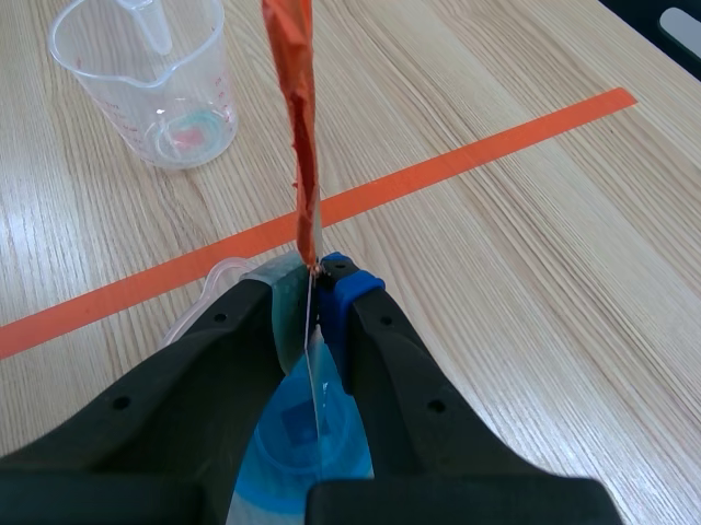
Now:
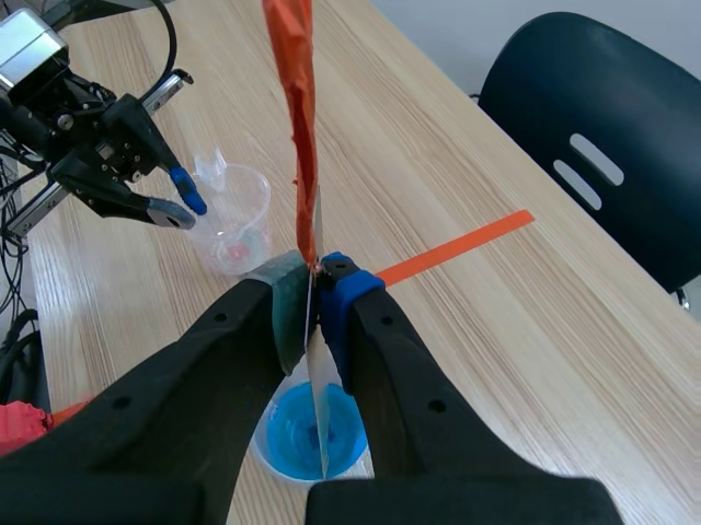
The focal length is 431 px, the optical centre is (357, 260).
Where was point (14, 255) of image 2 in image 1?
out of view
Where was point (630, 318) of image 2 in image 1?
out of view
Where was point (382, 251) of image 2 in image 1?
[407, 138]
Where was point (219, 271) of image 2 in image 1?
[156, 164]
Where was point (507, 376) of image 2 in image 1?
[613, 330]
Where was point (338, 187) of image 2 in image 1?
[342, 54]
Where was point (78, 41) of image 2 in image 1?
out of view
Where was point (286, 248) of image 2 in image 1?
[261, 134]
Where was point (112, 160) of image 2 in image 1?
out of view
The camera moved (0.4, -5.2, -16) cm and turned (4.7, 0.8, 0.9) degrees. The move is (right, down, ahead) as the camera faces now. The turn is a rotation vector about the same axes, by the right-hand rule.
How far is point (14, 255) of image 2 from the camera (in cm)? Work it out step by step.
Same point in image 1: out of view, so can't triangulate
Estimated depth ≈ 119.0 cm
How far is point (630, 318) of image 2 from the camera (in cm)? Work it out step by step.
Same point in image 1: out of view, so can't triangulate
Estimated depth ≈ 43.6 cm
